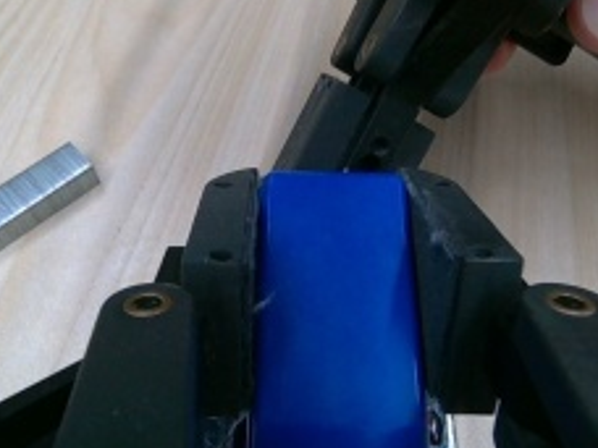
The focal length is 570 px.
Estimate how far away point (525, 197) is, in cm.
16.1
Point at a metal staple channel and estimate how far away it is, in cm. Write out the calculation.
Pixel: (59, 179)
Edges: (15, 177), (43, 218)
Size in the image = √((43 − 15)² + (218 − 177)²) = 50 px
Physical size ≈ 1.4 cm
Depth = focal length × physical size ÷ size in the image = 570 × 1.4 ÷ 50 = 16.0 cm
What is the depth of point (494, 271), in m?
0.068
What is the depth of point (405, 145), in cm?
10.7
